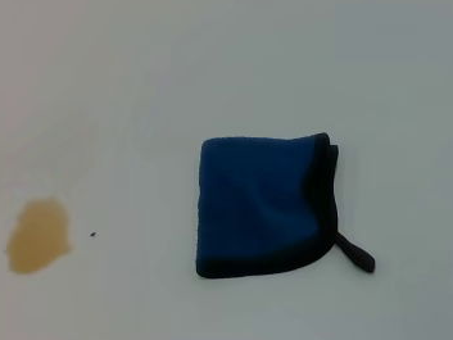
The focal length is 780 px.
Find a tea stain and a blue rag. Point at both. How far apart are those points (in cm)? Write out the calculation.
Tea stain: pixel (37, 236), depth ≈ 60.5 cm
Blue rag: pixel (261, 208), depth ≈ 59.7 cm
Offset across the image ≈ 17.4 cm
Depth offset = 60.5 − 59.7 = 0.8 cm
Straight-line distance = √(offset across the image² + depth offset²) = √(17.4² + 0.8²) = 17.4 cm
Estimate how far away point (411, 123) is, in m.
0.643
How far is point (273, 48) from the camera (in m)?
0.708
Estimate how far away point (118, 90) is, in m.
0.691
